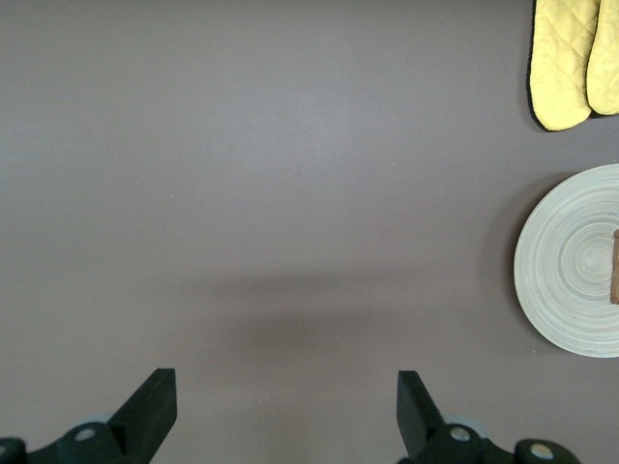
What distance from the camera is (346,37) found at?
545mm

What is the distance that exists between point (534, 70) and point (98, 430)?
664mm

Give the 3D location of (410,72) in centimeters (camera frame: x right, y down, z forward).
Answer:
(14.5, -24.3, 55.2)

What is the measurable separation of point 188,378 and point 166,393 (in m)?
0.53

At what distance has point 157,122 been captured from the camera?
0.56 metres

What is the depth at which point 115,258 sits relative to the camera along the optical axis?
58.5cm

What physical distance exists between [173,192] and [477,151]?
46.8 centimetres

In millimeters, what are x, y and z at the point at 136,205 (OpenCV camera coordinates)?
(-270, -47, 574)

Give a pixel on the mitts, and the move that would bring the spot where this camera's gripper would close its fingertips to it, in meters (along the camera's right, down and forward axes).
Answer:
(571, 64), offset (0.392, -0.316, 0.385)

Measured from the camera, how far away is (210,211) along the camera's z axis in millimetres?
577

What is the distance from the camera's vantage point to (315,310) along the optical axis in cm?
60.0

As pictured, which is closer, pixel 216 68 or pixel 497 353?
pixel 216 68

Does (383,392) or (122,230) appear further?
(383,392)

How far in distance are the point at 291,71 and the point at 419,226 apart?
304 mm

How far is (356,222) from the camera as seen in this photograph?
582 mm

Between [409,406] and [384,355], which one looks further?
[384,355]

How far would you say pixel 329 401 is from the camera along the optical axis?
2.036ft

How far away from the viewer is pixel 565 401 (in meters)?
0.63
